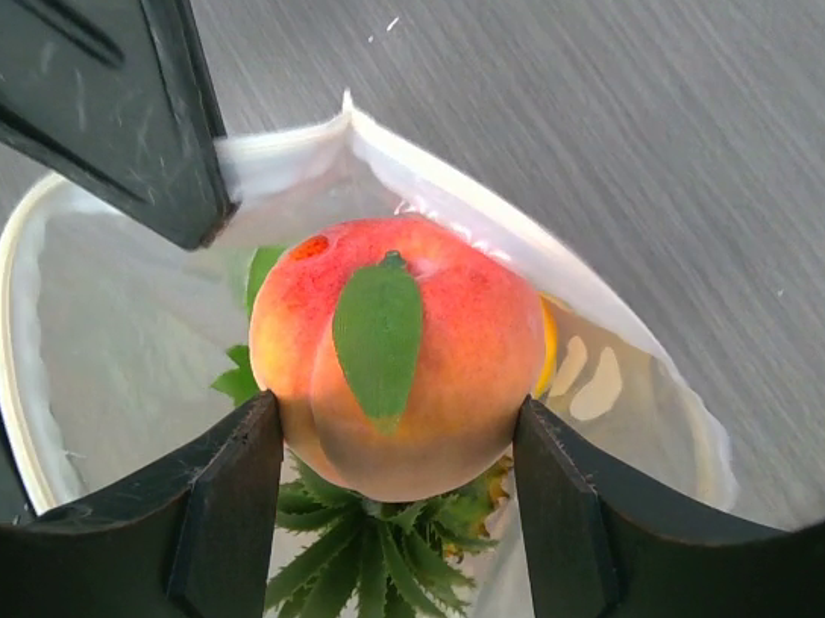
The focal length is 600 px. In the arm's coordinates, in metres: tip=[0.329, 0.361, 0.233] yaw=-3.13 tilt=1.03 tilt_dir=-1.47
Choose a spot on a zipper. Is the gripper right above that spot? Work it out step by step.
Zipper: at (6, 340)
Where the gripper would land: (402, 410)
Gap right in the image: about -0.079 m
Gap up in the image: about 0.013 m
Image right, in the arm's axes = (cos(yaw), sin(yaw)) = (cos(-3.13), sin(-3.13)) = (-1.000, -0.012)
Image up, in the arm's axes = (-sin(yaw), cos(yaw)) = (0.012, -1.000)
Move = gap right * image right + gap up * image up = -0.079 * (-1.000, -0.012) + 0.013 * (0.012, -1.000) = (0.079, -0.012) m
Target = tip + move = (0.329, 0.361) + (0.079, -0.012) = (0.408, 0.349) m
Length of the move = sqrt(0.079^2 + (-0.012)^2) = 0.080 m
Lined up (within 0.02 m)? 0.080 >= 0.02, so no
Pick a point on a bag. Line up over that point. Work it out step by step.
Bag: at (637, 415)
Where the gripper would land: (402, 410)
Gap right in the image: about 0.104 m
Gap up in the image: about 0.003 m
Image right, in the arm's axes = (cos(yaw), sin(yaw)) = (cos(-3.13), sin(-3.13)) = (-1.000, -0.012)
Image up, in the arm's axes = (-sin(yaw), cos(yaw)) = (0.012, -1.000)
Move = gap right * image right + gap up * image up = 0.104 * (-1.000, -0.012) + 0.003 * (0.012, -1.000) = (-0.104, -0.004) m
Target = tip + move = (0.329, 0.361) + (-0.104, -0.004) = (0.225, 0.357) m
Length of the move = sqrt((-0.104)^2 + (-0.004)^2) = 0.104 m
Lined up before the move (within 0.02 m)? 0.104 >= 0.02, so no
